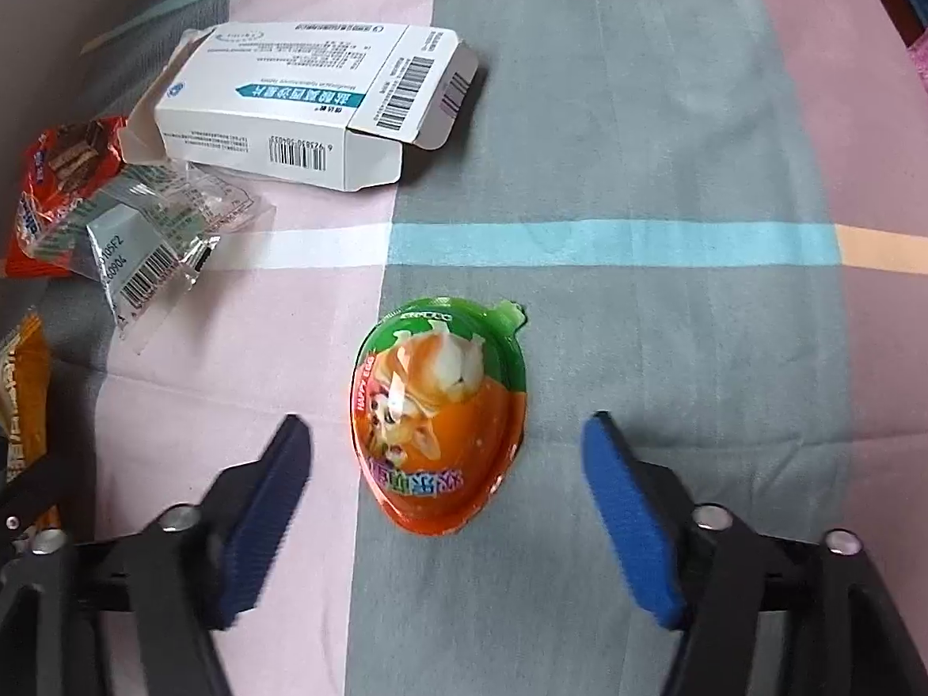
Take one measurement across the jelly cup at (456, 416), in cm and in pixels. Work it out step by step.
True size ≈ 4.9 cm
Endpoints: (350, 416), (525, 416)
Apparent size = 525 - 350 = 175 px
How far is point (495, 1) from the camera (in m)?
0.19
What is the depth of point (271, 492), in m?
0.09
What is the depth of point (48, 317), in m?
0.20
